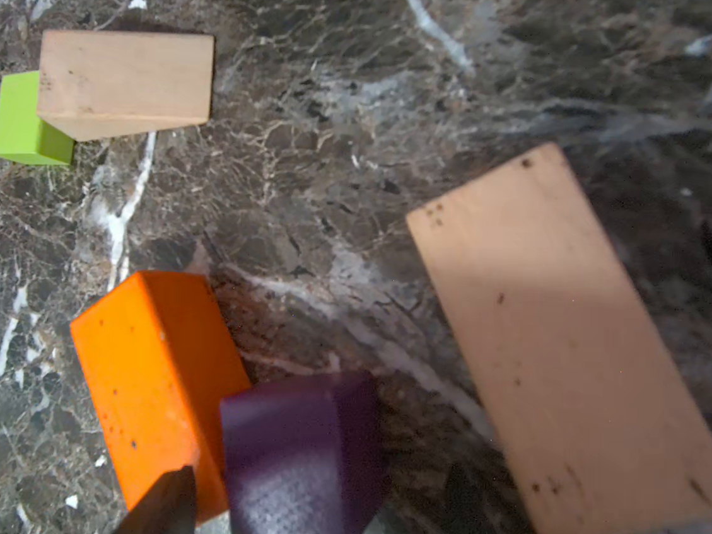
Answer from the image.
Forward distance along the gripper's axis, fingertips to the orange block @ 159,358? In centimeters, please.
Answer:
Roughly 2.1 centimeters ahead of the tips.
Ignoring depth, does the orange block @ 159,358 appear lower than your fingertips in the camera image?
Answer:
No.
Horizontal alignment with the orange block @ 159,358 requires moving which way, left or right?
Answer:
Confirmed: left.
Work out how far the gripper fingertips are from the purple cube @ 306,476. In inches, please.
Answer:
roughly 0.5 inches
